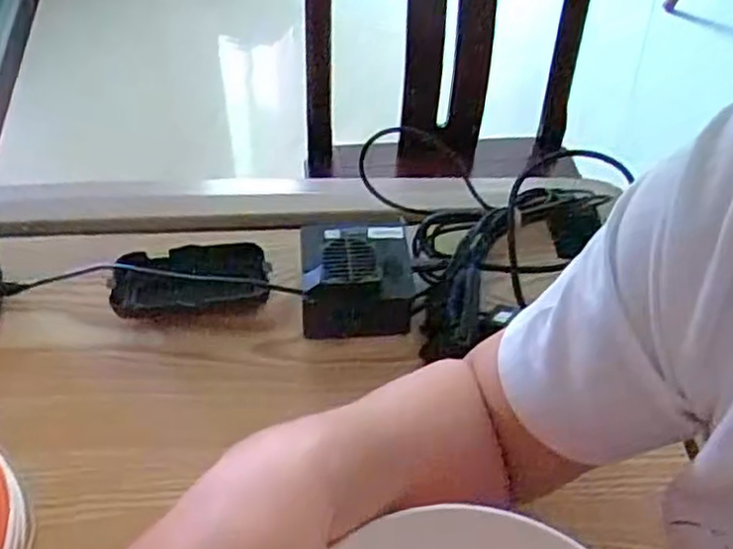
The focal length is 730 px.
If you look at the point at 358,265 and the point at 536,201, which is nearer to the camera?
the point at 358,265

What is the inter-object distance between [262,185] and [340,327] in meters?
0.179

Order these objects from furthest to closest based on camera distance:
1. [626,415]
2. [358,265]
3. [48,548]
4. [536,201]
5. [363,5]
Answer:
[363,5]
[536,201]
[358,265]
[48,548]
[626,415]

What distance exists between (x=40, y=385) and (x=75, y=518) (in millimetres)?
101

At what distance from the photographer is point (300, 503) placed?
0.238 m

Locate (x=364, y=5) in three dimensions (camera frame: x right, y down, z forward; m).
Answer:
(-0.004, -0.469, 1.274)

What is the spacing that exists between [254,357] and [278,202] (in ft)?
0.515

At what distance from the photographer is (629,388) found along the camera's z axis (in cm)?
32.2

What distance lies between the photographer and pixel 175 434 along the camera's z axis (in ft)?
1.543

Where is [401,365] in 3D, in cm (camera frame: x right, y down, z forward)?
(2.4, 6.4, 51.0)

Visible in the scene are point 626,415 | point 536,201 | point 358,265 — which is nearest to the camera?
point 626,415

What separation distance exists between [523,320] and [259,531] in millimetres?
184

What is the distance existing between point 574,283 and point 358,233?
8.63 inches

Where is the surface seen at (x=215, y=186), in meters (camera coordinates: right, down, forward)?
(-0.130, -0.076, 0.626)

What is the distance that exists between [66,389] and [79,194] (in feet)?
0.603

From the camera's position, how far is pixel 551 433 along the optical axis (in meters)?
0.348

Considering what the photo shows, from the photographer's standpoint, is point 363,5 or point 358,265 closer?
point 358,265

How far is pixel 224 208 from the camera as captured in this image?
0.605 m

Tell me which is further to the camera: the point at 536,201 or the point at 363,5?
the point at 363,5

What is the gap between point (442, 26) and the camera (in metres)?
1.099

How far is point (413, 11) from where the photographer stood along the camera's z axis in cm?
104.2

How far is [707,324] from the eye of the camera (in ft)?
0.872

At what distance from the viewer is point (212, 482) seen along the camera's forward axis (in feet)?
0.792
